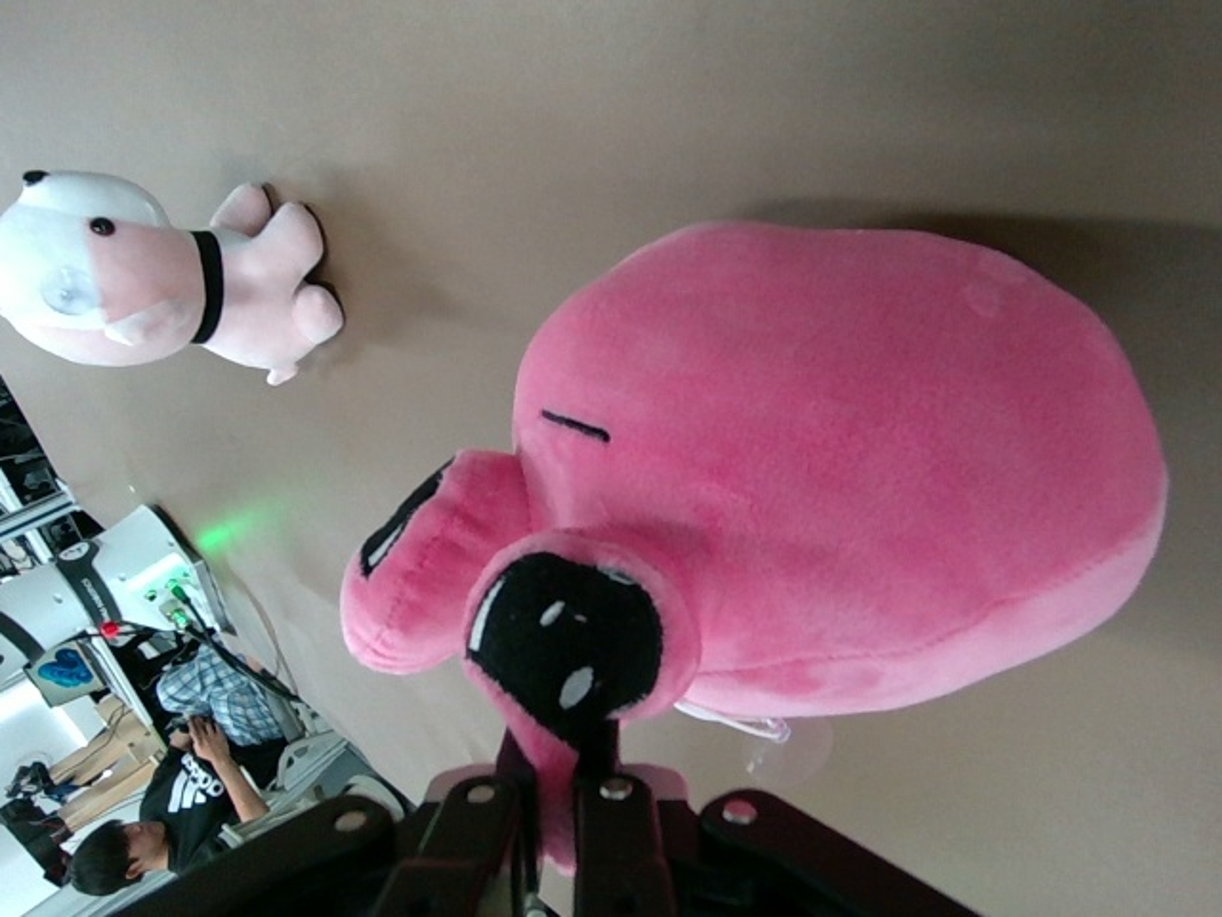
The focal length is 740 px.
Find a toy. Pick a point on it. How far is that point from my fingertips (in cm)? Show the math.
Where the fingertips would meet: at (566, 730), depth: about 16.4 cm
Toy: at (841, 480), depth: about 16.3 cm
Forward = object depth - fingertip depth = 16.3 - 16.4 = -0.1 cm
Right of the fingertips: about 6.1 cm
Down from the fingertips: about -5.6 cm
Distance = sqrt(forward^2 + right^2 + down^2) = sqrt((-0.1)^2 + 6.1^2 + (-5.6)^2) = 8.3 cm
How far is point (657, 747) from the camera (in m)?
0.530
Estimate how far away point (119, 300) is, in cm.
40.6
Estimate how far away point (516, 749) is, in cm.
13.1
